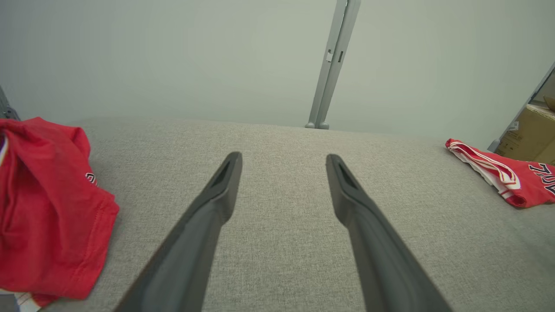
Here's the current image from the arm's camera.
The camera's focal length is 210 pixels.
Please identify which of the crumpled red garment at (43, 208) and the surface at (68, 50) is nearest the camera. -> The crumpled red garment at (43, 208)
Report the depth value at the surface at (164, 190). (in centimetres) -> 24.2 cm
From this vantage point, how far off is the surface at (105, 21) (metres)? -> 0.443 m
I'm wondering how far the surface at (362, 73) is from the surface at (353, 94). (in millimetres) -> 71 mm
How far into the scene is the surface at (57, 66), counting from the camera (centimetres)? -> 46.4 cm
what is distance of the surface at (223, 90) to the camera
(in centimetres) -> 62.3 cm
